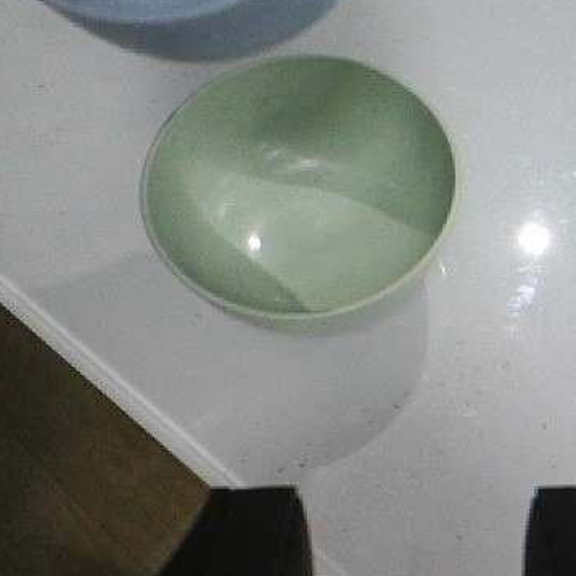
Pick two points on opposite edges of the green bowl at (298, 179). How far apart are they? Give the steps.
Real span ≈ 12.9 cm
Opposite edges: (142, 190), (452, 190)
Apparent span = 452 - 142 = 310 px
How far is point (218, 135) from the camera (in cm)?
36.2
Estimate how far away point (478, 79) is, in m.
0.434
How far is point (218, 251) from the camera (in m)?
0.365
